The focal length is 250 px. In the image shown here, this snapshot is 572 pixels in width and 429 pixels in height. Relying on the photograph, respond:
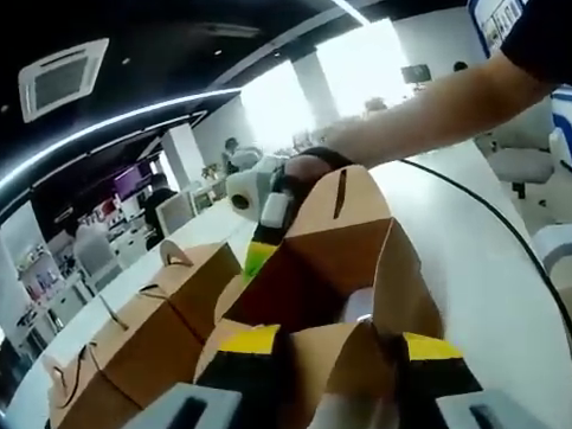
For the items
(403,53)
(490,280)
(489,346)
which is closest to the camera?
(489,346)

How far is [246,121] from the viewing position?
5317mm

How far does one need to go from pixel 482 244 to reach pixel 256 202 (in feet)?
0.836

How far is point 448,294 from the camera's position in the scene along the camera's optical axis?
172mm

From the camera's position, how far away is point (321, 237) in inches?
7.41

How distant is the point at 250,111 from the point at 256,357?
5660 mm

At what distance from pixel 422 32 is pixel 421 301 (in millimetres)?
4728

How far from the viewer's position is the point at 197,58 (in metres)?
3.052

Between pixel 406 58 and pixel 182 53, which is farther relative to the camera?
pixel 406 58

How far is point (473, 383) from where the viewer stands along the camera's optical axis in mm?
50

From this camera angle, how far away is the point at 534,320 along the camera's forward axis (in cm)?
9.8

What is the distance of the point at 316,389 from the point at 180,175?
6.242 m

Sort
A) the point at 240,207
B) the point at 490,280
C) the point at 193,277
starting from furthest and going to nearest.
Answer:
the point at 240,207
the point at 193,277
the point at 490,280

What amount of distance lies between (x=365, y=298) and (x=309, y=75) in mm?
4981

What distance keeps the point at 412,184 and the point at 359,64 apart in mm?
4404

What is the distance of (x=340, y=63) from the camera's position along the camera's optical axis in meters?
3.951

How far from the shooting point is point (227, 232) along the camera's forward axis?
0.649 meters

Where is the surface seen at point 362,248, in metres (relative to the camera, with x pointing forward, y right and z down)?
(0.180, 0.057, 0.025)

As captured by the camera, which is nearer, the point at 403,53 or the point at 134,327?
the point at 134,327

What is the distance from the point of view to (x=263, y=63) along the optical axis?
14.690ft

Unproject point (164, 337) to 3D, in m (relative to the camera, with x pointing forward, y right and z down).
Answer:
(0.188, -0.116, 0.107)

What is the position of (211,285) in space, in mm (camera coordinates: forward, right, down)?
(246, -80, 72)

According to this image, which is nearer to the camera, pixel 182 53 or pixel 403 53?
pixel 182 53
